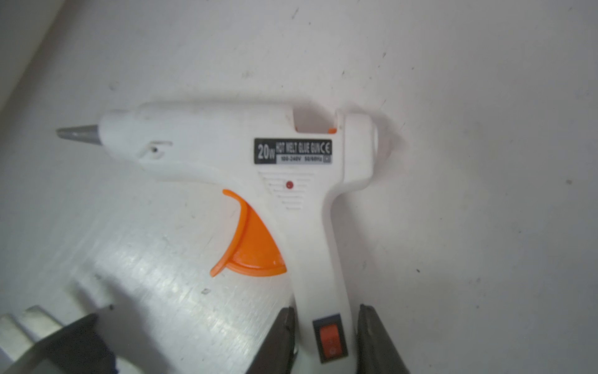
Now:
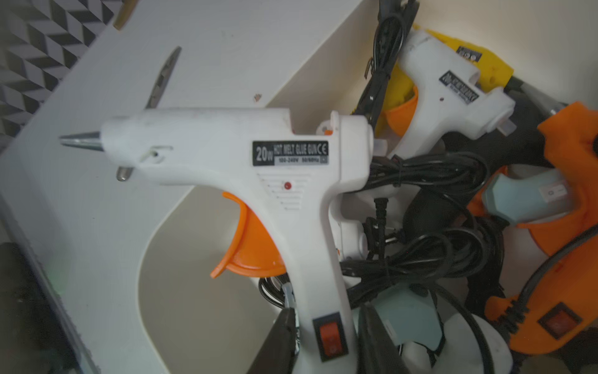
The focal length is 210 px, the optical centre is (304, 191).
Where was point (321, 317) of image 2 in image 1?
moved
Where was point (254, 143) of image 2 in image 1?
moved
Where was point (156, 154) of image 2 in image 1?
moved
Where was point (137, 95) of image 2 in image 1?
out of view
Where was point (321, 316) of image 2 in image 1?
moved
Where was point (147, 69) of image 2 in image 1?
out of view
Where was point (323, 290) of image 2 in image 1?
moved
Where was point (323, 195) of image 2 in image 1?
moved
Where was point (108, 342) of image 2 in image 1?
out of view
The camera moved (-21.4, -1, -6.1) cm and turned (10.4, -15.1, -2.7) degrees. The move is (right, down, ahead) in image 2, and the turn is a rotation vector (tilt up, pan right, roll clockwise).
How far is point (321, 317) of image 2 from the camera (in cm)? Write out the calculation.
In image 1: it moved, so can't triangulate
Estimated depth ≈ 7.0 cm
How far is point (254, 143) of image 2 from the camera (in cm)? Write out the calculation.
In image 1: it moved, so can't triangulate
Estimated depth ≈ 7.5 cm
